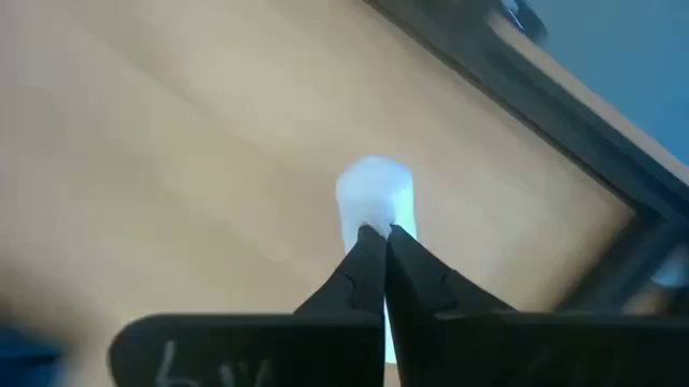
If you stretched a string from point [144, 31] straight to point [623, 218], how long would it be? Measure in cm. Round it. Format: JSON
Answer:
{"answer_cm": 28}
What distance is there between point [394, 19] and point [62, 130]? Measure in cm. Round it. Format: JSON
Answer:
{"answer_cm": 18}
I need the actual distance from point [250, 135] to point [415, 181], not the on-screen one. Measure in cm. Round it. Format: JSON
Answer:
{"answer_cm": 9}
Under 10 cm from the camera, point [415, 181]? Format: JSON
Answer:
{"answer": false}
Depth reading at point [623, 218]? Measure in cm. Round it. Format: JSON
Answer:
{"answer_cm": 19}
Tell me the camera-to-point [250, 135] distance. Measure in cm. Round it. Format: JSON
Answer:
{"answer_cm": 18}
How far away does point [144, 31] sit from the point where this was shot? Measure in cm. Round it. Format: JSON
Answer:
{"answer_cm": 18}
